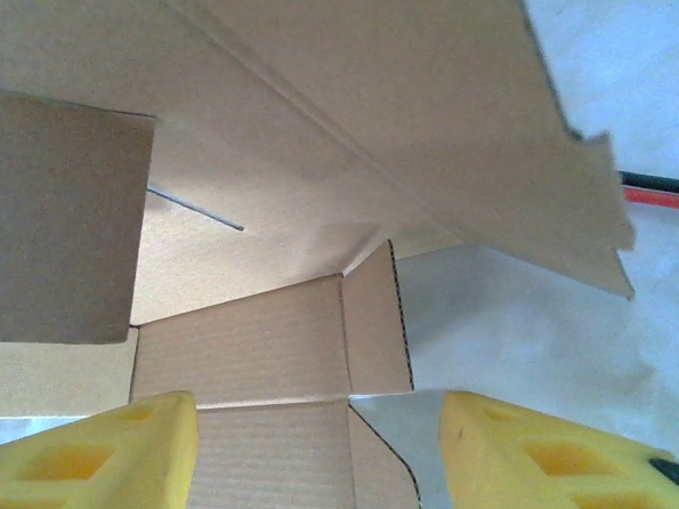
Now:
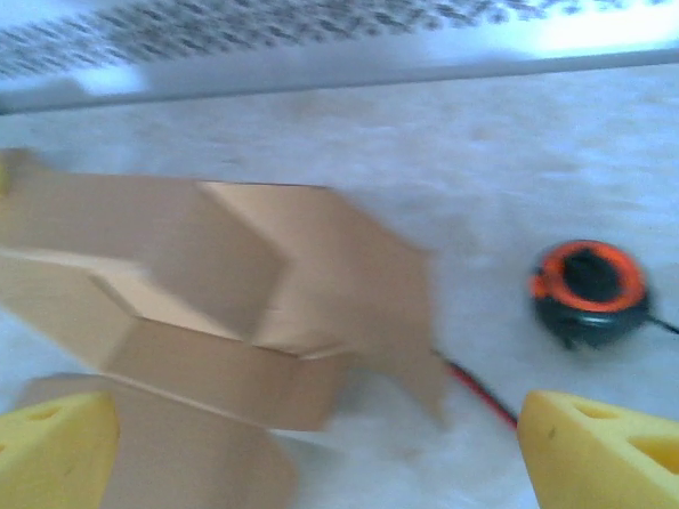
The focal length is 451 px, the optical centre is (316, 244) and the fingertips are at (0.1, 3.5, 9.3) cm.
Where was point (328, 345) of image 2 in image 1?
[362, 239]
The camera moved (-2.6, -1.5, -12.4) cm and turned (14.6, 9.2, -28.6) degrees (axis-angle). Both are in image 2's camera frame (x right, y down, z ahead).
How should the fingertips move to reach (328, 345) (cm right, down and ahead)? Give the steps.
In image 1: (362, 239)
Lens distortion: small
With the camera's turn undone = (362, 239) rotated by (-14.6, -9.2, 28.6) degrees = (260, 357)
Parallax in x = 260 - 328 = -68 px
Pixels from centre = 260 - 316 = -56 px
Depth = (focal length * move right - pixels from centre * move ahead) / parallax = (451 * (-2.6) - (-56) * (-12.4)) / (-68) = (-1172.6 - 694.4) / (-68) = -1867 / (-68) = 27.5 cm
Right of the camera = (x - centre x) * depth / focal length = (328 - 316) * 27.5 / 451 = 0.7 cm
Down from the camera = (y - centre y) * depth / focal length = (345 - 244) * 27.5 / 451 = 6.2 cm
From the fingertips = (right, down, depth) - fingertips = (0.7, 6.2, 27.5) - (0.1, 3.5, 9.3) = (0.6, 2.7, 18.2) cm
Between the fingers? no
